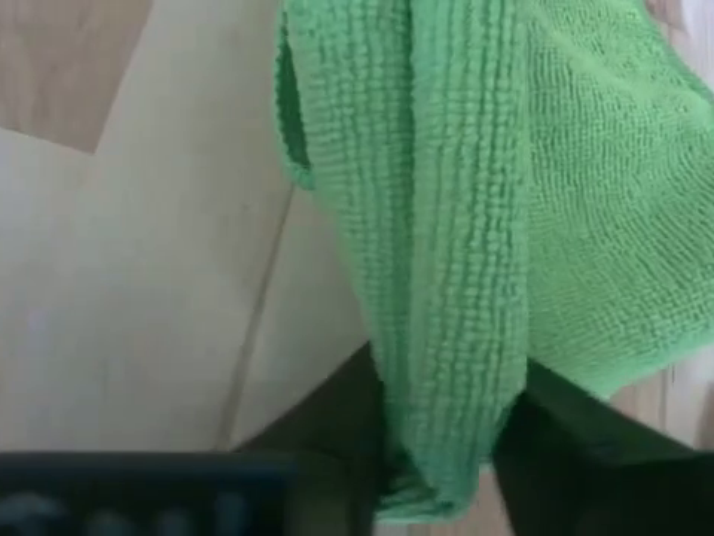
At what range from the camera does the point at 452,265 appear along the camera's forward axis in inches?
2.97

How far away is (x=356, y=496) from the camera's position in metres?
0.061

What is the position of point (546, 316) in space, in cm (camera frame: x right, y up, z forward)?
(4.6, -1.2, 11.4)

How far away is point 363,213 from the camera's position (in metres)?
0.082

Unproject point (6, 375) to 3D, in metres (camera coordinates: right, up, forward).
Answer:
(-0.067, -0.021, 0.096)

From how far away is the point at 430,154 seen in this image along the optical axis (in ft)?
0.246

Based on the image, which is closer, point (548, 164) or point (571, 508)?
point (571, 508)

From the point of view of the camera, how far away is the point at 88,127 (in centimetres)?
10.9

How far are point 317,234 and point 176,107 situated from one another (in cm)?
4.4

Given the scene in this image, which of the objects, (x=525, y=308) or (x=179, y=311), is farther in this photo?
(x=179, y=311)

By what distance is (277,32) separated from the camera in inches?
4.61

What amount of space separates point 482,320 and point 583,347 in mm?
50

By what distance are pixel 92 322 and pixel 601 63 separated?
5.97 inches

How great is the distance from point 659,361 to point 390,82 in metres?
0.093

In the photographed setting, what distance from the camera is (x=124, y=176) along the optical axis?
0.109 metres

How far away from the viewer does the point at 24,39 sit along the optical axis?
11.0 cm

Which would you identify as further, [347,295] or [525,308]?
[347,295]
